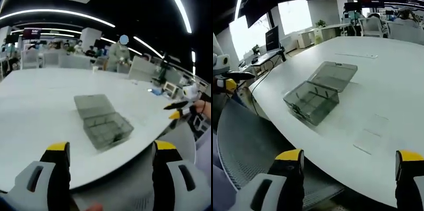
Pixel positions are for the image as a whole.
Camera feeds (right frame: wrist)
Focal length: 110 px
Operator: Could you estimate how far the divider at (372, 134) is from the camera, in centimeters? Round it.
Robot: 24
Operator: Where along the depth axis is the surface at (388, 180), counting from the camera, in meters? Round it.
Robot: 0.15
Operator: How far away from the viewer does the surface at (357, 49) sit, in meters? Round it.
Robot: 0.70
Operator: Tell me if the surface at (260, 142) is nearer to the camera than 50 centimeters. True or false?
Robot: True.
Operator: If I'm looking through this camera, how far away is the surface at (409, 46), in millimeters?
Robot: 606
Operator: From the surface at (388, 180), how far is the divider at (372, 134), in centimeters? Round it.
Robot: 12
